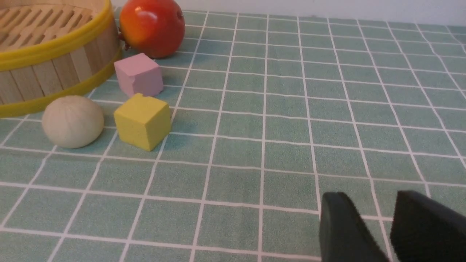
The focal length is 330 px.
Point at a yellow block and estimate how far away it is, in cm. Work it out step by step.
Location: (141, 115)
Opposite edges: (115, 110), (169, 131)
Size in the image = √((169 - 115)² + (131 - 110)²) = 58 px
Real size ≈ 5.4 cm
Depth = focal length · real size / size in the image = 330 · 5.4 / 58 = 30.7 cm
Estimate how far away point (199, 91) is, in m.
0.381
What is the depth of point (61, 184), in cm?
27.7
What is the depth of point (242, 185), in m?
0.285
